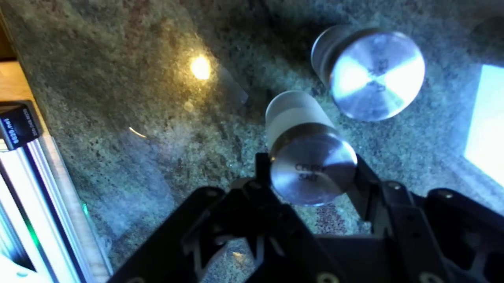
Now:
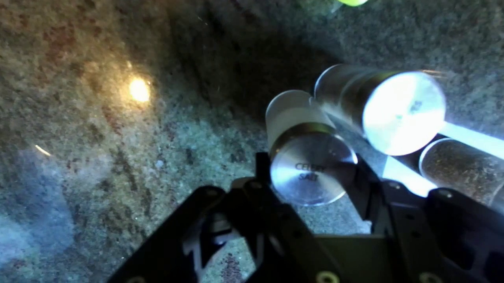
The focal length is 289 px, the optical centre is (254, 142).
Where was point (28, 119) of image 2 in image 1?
[126, 86]
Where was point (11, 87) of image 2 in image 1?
[108, 59]
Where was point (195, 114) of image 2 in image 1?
[270, 53]
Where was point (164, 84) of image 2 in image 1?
[236, 27]
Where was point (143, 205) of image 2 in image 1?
[234, 152]
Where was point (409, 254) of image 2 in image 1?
on the gripper
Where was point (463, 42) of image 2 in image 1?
out of view
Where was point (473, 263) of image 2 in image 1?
on the gripper
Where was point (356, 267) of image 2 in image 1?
on the gripper
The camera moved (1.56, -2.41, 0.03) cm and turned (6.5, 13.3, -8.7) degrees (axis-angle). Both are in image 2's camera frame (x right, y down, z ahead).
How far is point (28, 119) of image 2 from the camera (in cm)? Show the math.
In image 1: (126, 86)
Lens distortion: small
Without the rotation = (126, 86) rotated by (-6.5, -13.3, 8.7) degrees = (48, 88)
Shift in y = 88 - 119 = -31 px
Pixels from centre = 88 - 142 = -54 px
Depth = (focal length * move down - pixels from centre * move ahead) / shift = (289 * (-2.41) - (-54) * 0.03) / (-31) = (-696.49 - (-1.62)) / (-31) = -694.87 / (-31) = 22.4 cm
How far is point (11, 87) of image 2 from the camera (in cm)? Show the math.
In image 1: (108, 59)
Lens distortion: small
Without the rotation = (108, 59) rotated by (-6.5, -13.3, 8.7) degrees = (33, 55)
Shift in y = 55 - 87 = -32 px
Pixels from centre = 55 - 142 = -87 px
Depth = (focal length * move down - pixels from centre * move ahead) / shift = (289 * (-2.41) - (-87) * 0.03) / (-32) = (-696.49 - (-2.61)) / (-32) = -693.88 / (-32) = 21.7 cm
